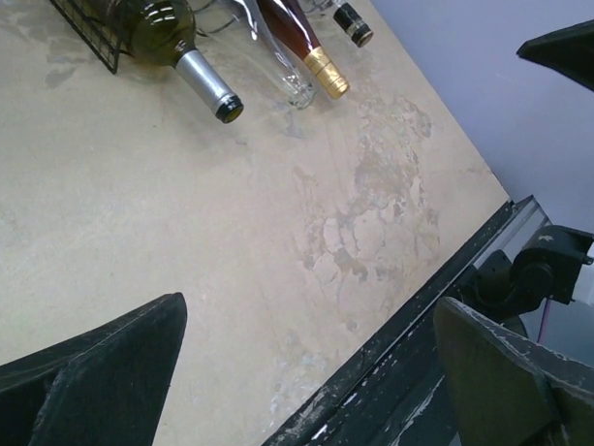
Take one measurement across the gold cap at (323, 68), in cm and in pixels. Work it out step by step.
Real span ≈ 6.5 cm
Endpoints: (311, 52), (342, 94)
Apparent span = √((342 - 311)² + (94 - 52)²) = 52 px
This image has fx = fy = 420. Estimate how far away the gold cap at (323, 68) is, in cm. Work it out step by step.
Distance from the camera = focal length × real span / apparent span = 420 × 6.5 / 52 = 52.5 cm
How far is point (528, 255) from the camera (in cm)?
47.4
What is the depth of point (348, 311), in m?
0.450
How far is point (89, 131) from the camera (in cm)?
37.5
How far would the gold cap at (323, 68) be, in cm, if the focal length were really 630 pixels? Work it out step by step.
Distance from the camera = focal length × real span / apparent span = 630 × 6.5 / 52 = 78.8 cm
